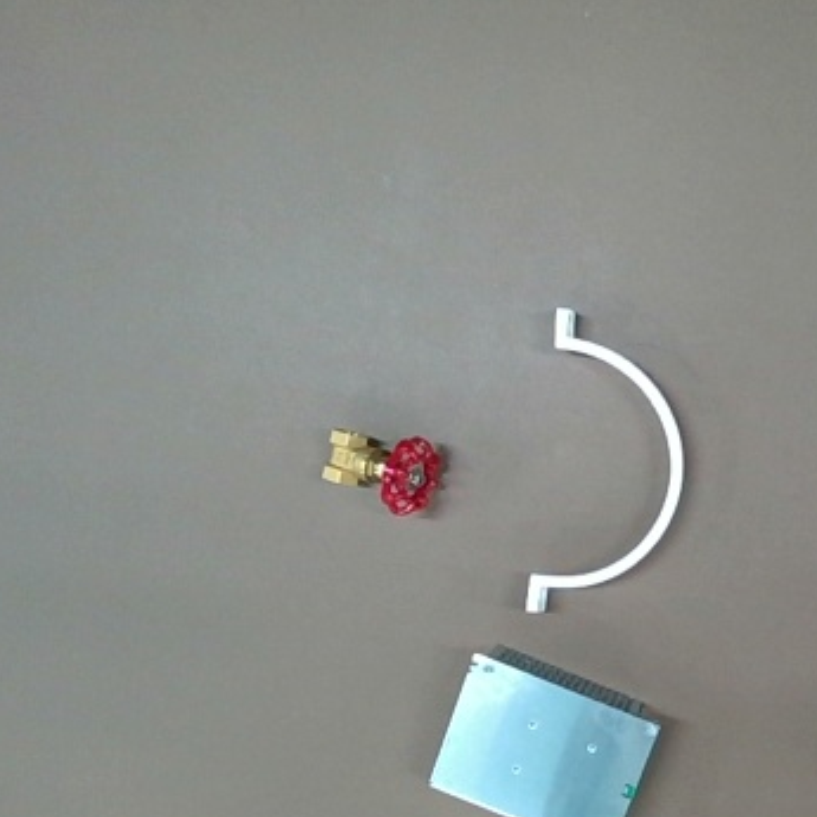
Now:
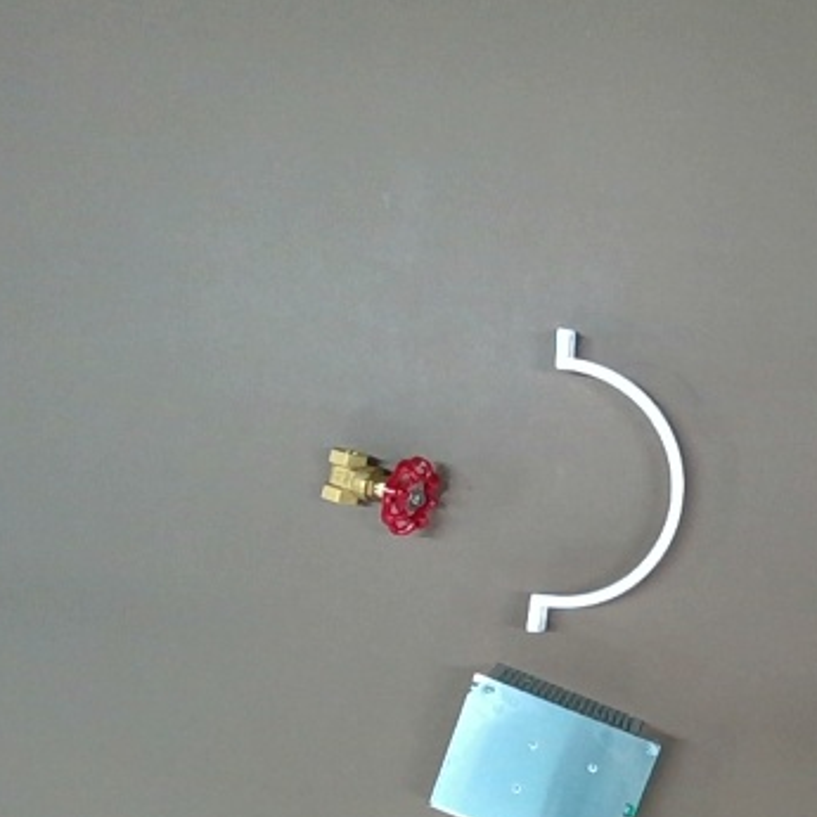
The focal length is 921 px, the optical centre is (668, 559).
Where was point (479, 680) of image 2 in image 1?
[479, 661]
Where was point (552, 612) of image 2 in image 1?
[552, 592]
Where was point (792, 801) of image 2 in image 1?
[792, 783]
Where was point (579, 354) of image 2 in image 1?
[577, 334]
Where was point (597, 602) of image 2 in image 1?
[597, 582]
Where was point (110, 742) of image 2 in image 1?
[113, 723]
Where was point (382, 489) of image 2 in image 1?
[382, 469]
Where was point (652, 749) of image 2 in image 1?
[651, 730]
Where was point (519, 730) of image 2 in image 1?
[518, 710]
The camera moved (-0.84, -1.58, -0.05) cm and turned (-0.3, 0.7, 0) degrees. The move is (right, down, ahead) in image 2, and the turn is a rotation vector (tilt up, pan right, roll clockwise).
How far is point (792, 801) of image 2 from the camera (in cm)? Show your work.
Match in image 1: (792, 783)
Lens distortion: small
Without the rotation = (792, 783) rotated by (0.3, -0.7, 0) degrees = (780, 778)
Disparity in y = 778 - 801 = -23 px
Pixels from centre = 778 - 559 = 219 px
Depth = (focal length * move down - pixels from centre * move ahead) / disparity = (921 * (-1.58) - 219 * (-0.05)) / (-23) = (-1455.18 - (-10.95)) / (-23) = -1444.23 / (-23) = 62.8 cm
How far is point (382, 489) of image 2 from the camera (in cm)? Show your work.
Match in image 1: (382, 469)
Lens distortion: small
Without the rotation = (382, 469) rotated by (0.3, -0.7, 0) degrees = (369, 464)
Disparity in y = 464 - 489 = -25 px
Pixels from centre = 464 - 559 = -95 px
Depth = (focal length * move down - pixels from centre * move ahead) / disparity = (921 * (-1.58) - (-95) * (-0.05)) / (-25) = (-1455.18 - 4.75) / (-25) = -1459.93 / (-25) = 58.4 cm
